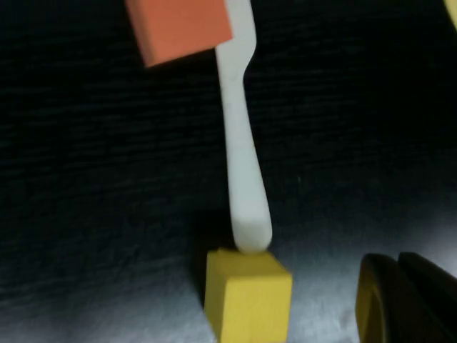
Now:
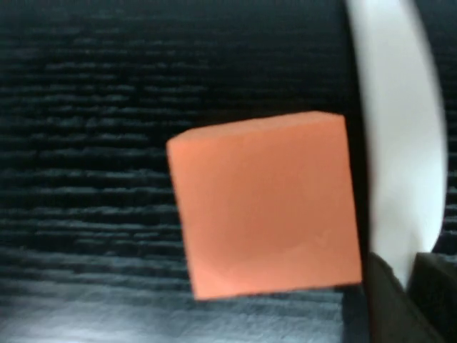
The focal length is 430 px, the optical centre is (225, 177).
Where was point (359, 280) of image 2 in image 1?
on the gripper
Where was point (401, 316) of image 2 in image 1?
on the gripper
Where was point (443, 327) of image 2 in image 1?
on the gripper
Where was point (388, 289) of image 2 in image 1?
on the gripper
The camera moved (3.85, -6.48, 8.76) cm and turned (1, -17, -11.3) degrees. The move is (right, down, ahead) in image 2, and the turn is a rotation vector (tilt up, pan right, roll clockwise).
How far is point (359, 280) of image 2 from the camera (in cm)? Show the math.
Match in image 1: it moves with the camera, so can't triangulate
Depth ~ 9.5 cm
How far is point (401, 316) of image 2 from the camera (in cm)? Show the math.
Match in image 1: it moves with the camera, so can't triangulate
Depth ~ 8.1 cm
